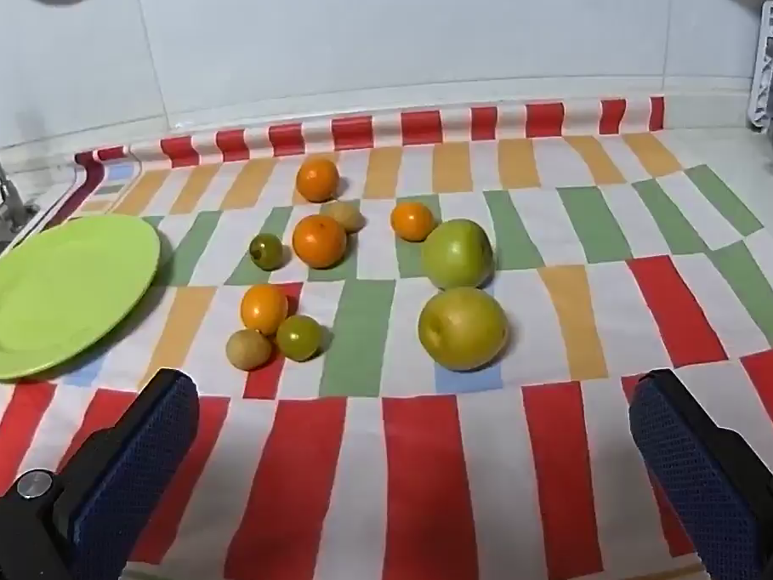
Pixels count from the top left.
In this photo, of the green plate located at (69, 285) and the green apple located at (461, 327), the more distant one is the green plate.
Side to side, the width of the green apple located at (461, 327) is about 0.05 m.
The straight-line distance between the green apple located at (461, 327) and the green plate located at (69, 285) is 0.35 m.
